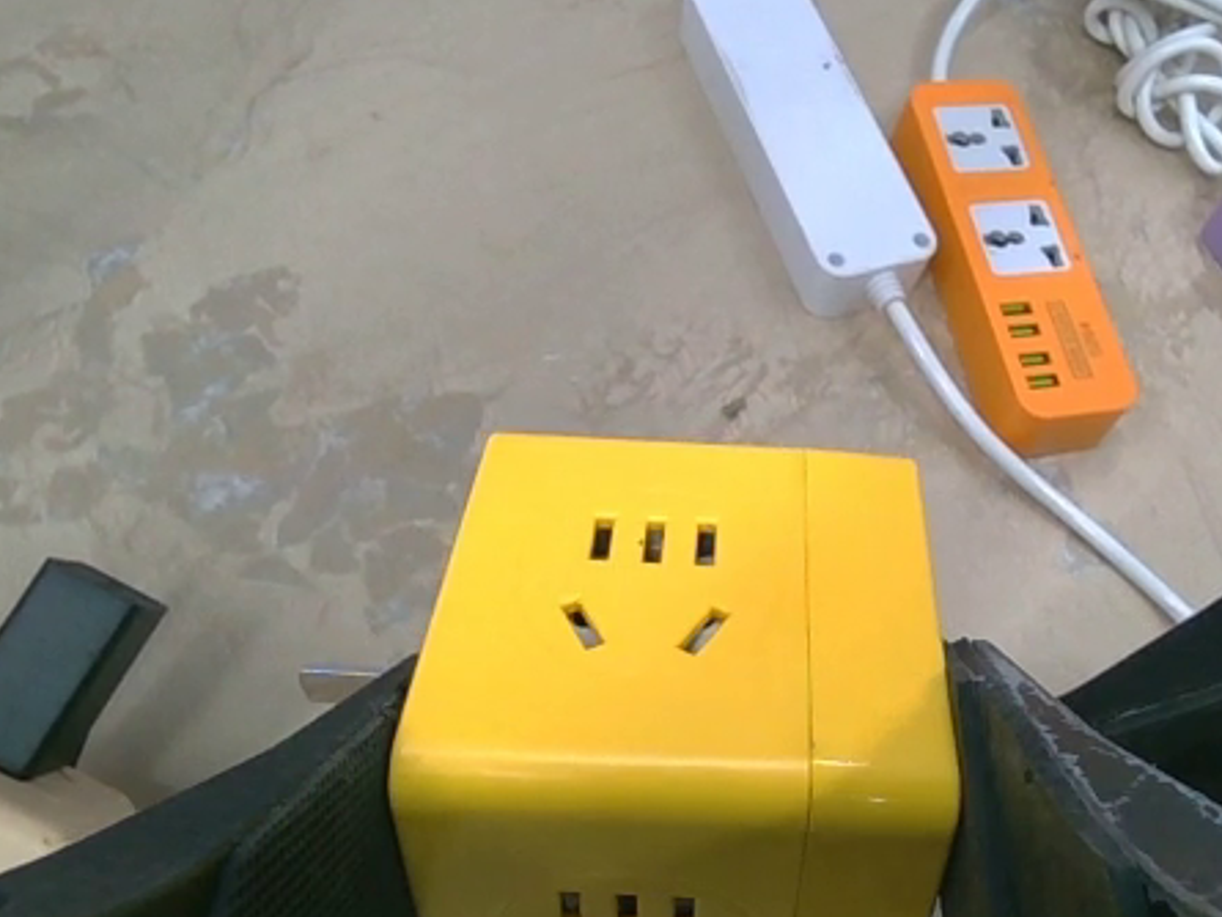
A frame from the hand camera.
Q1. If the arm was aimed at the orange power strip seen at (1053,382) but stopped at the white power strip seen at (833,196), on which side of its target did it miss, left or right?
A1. left

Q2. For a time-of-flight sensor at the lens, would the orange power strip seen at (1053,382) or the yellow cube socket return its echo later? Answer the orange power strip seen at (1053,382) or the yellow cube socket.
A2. the orange power strip

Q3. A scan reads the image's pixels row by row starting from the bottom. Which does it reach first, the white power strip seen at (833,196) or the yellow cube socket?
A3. the yellow cube socket

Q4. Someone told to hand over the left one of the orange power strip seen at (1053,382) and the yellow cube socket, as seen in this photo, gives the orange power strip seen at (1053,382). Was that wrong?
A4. yes

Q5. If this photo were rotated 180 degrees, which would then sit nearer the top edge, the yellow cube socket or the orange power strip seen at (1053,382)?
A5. the yellow cube socket

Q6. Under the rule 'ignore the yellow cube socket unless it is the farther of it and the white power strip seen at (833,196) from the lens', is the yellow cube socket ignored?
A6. yes

